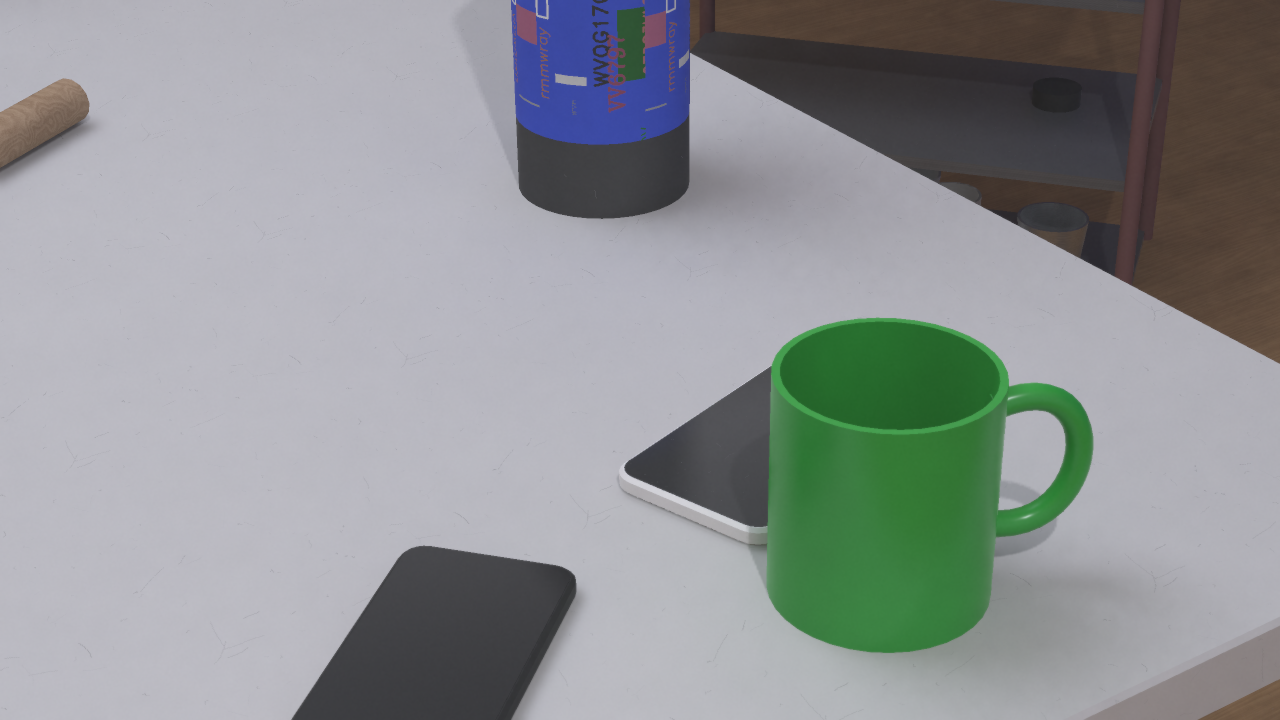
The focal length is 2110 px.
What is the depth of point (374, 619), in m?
0.744
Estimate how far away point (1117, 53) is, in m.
3.190
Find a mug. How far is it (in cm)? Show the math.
Pixel: (898, 498)
Edges: (926, 648), (934, 324)
Span in pixels = √((934 - 926)² + (648 - 324)²) = 324 px
Real span ≈ 11.6 cm
Depth = focal length · real span / span in pixels = 2110 · 11.6 / 324 = 75.5 cm
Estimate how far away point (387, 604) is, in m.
0.752
